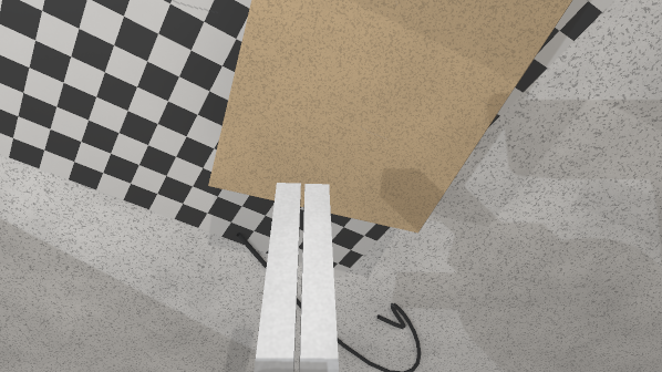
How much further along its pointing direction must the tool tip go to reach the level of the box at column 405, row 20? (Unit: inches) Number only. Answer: 2.3
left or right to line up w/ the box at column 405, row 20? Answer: right
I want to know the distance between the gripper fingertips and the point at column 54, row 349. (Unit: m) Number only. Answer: 0.330
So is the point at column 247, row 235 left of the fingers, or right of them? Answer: left
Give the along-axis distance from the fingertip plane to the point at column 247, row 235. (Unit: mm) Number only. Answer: 96
